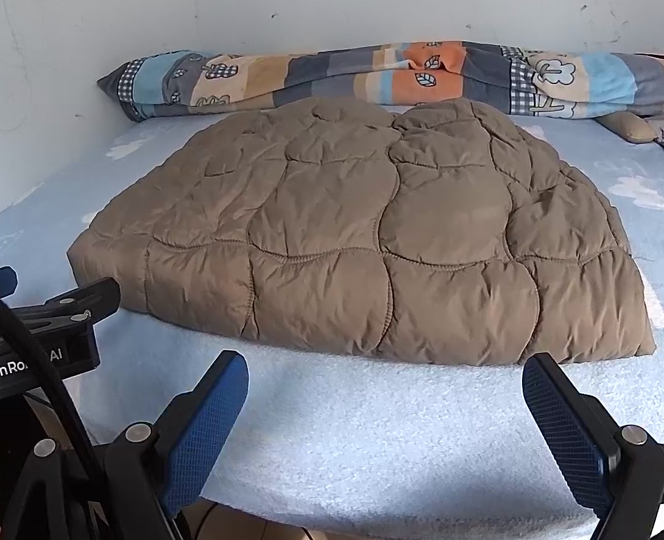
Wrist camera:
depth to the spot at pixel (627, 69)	57.4cm.
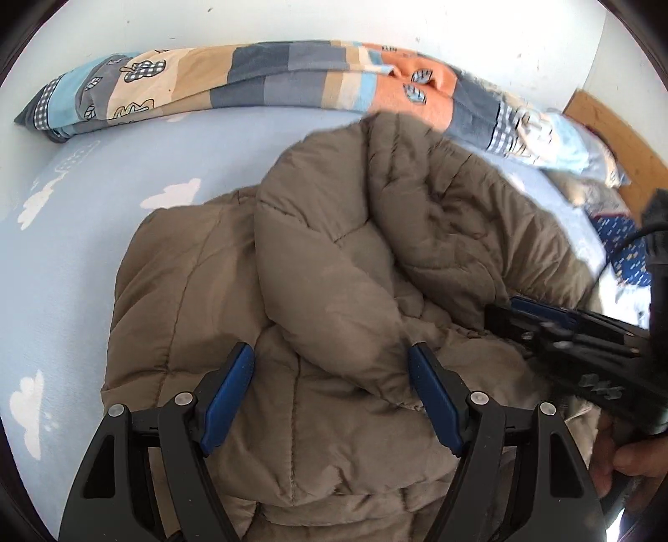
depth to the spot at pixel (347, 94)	39.1cm.
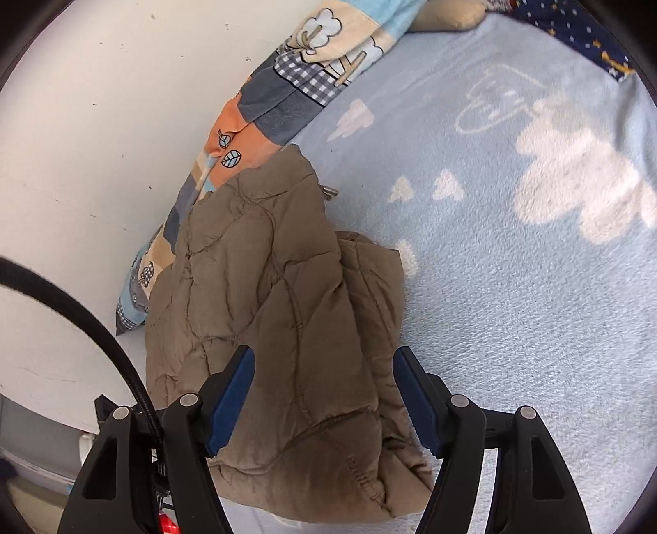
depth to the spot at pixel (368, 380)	11.6cm.
